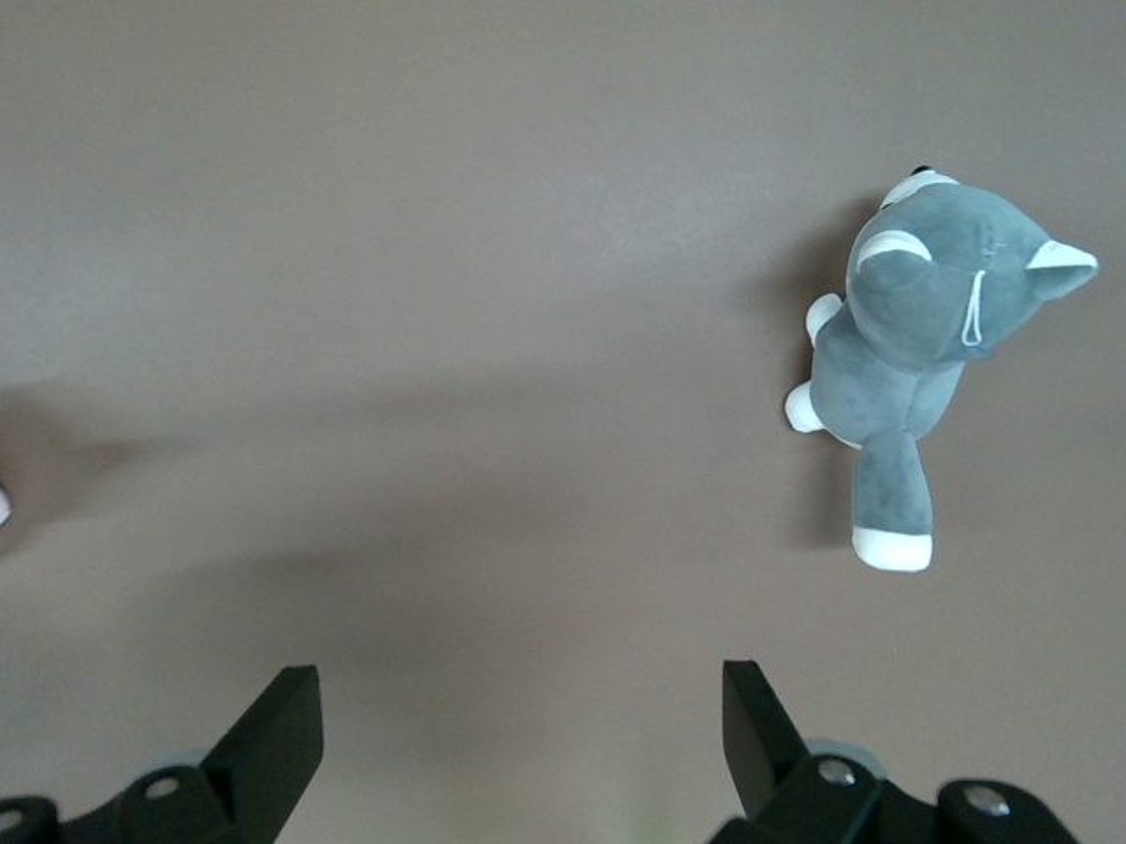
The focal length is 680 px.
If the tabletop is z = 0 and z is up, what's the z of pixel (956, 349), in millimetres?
About 131 mm
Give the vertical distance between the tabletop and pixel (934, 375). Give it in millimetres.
About 100 mm
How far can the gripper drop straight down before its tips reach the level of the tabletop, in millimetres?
About 407 mm
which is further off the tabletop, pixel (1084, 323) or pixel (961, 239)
Pixel (961, 239)
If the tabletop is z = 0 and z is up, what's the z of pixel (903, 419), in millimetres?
About 89 mm
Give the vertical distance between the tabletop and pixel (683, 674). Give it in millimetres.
About 0 mm
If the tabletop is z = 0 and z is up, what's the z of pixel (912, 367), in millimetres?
About 107 mm
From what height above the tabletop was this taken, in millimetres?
About 556 mm
